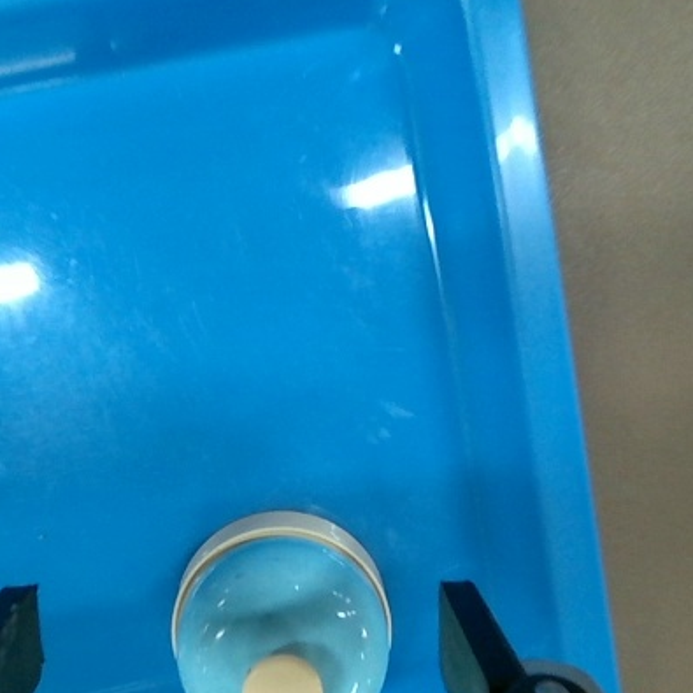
- By how much, and which way, is the light blue bell off to the side of the gripper in centimetres?
- 1.1 centimetres to the right.
- Determine if the end effector, advanced 2 centimetres along its pointing direction, would still be short of the light blue bell.
- No.
- Teleop check: in the wrist view, should I jog up or down to line up with the light blue bell, and how far in centimetres?
- 1.5 centimetres down.
